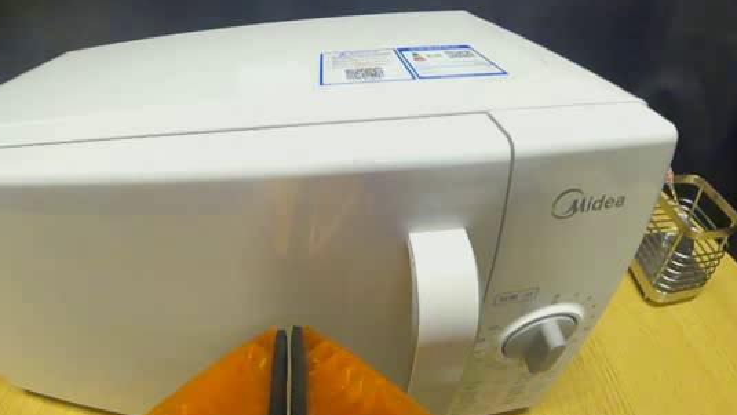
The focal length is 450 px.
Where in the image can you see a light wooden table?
(686, 414)

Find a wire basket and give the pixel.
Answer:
(683, 237)

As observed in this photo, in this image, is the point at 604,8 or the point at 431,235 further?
the point at 604,8

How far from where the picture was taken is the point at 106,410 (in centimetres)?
26.2

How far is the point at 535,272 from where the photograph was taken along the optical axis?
0.556 ft

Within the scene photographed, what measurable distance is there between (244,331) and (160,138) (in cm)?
9.7

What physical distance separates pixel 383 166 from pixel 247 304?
8.4 cm

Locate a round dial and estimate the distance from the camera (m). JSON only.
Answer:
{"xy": [543, 335], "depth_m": 0.190}

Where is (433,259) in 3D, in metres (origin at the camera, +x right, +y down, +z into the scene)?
(0.021, 0.019, 0.141)

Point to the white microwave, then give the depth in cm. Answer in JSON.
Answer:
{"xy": [259, 221], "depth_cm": 13.9}

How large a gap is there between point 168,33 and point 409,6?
0.326 meters

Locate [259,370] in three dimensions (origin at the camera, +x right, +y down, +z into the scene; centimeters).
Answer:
(-3.0, 5.6, 12.2)

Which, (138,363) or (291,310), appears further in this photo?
(138,363)

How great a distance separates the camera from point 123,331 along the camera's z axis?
0.593 ft

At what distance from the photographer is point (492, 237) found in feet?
0.508

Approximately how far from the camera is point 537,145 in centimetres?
13.4

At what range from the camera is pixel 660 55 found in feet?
1.774

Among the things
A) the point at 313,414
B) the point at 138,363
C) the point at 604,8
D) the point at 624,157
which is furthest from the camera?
the point at 604,8

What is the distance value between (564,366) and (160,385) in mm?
228

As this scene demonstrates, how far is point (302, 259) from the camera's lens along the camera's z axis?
152mm

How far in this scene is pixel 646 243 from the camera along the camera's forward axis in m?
0.400
